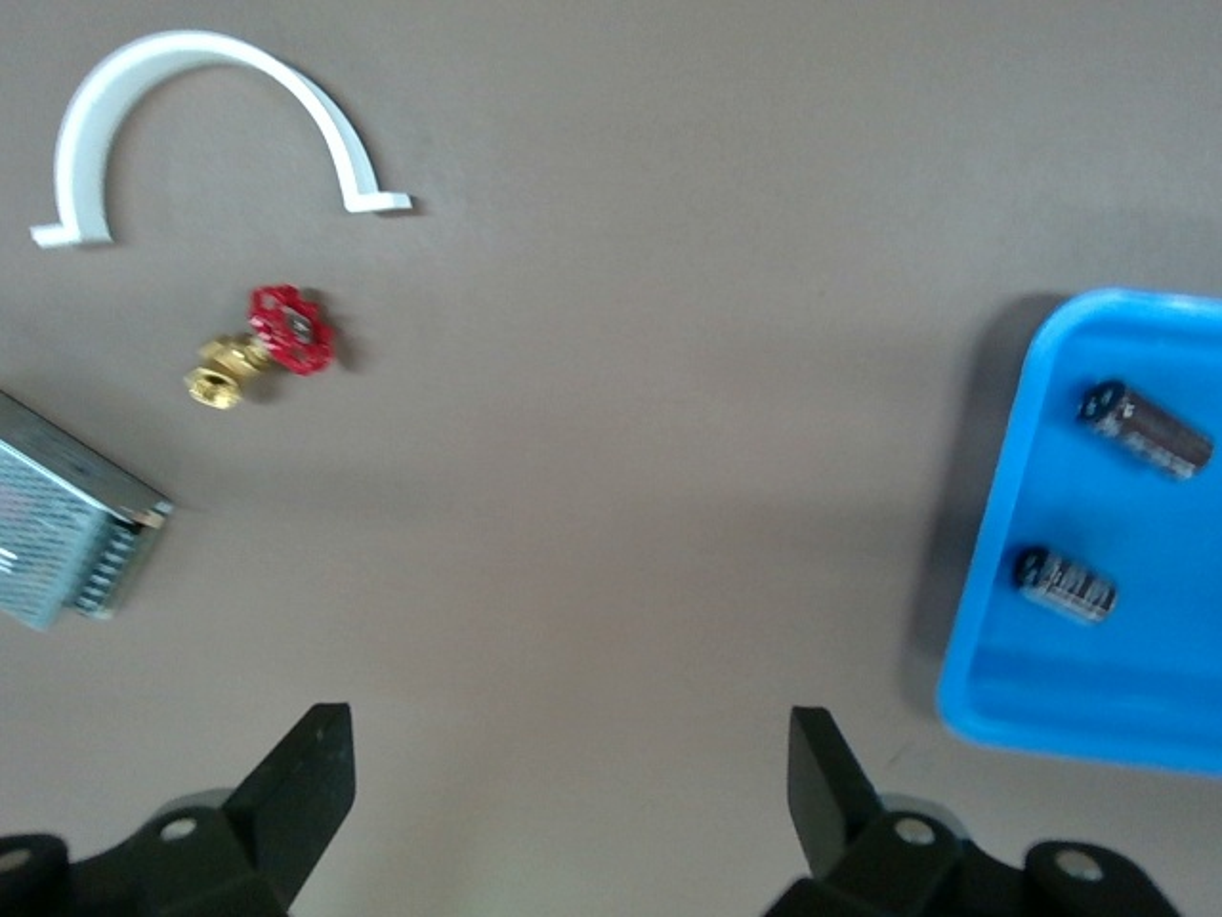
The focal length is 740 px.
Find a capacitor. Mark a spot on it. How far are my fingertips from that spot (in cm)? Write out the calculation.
Where the fingertips would meet: at (570, 746), depth ~ 16.4 cm
Capacitor: at (1144, 430), depth ~ 38.1 cm
Forward = object depth - fingertip depth = 38.1 - 16.4 = 21.7 cm
Right of the fingertips ~ 28.5 cm
Down from the fingertips ~ -8.1 cm
Total distance = sqrt(forward**2 + right**2 + down**2) = sqrt(21.7**2 + 28.5**2 + (-8.1)**2) = 36.7 cm
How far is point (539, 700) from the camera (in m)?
0.478
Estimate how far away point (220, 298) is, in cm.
41.7
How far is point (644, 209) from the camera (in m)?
0.393
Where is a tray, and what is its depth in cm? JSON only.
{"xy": [1127, 650], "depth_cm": 44.6}
